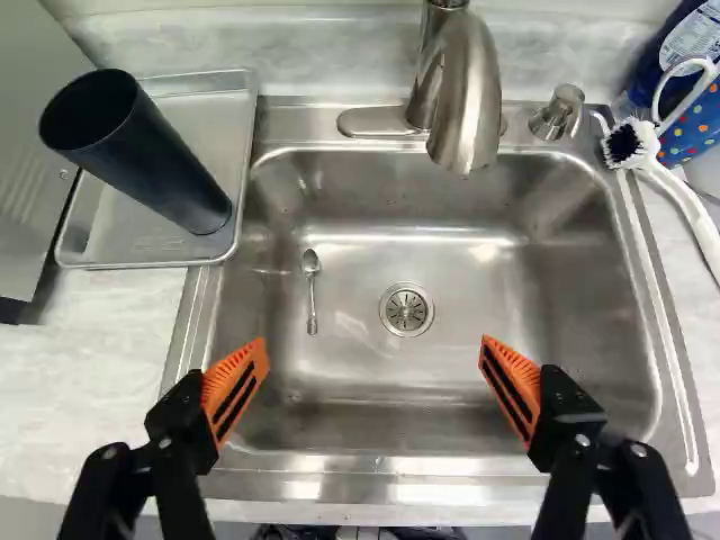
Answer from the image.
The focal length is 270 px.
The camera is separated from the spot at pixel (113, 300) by 340 mm.
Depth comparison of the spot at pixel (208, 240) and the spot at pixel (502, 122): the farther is the spot at pixel (502, 122).
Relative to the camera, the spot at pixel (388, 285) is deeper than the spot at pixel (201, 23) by 200 mm.
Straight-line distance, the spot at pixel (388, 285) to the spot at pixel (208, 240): 331 mm.
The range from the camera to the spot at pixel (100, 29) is 361 mm.
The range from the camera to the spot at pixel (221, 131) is 416 mm.
